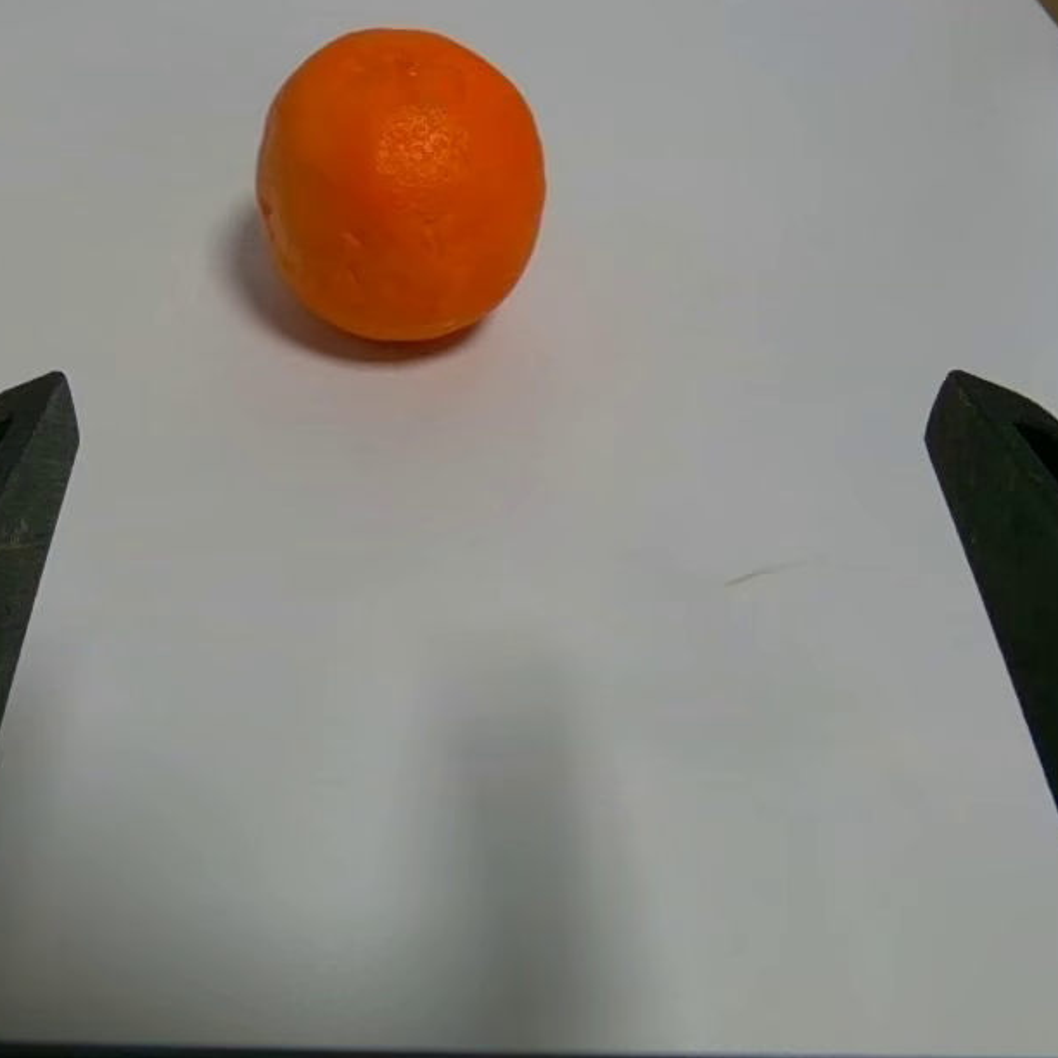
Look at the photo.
the orange at pixel 401,184 z-depth: 0.256 meters
breadth of the orange at pixel 401,184: 0.070 meters
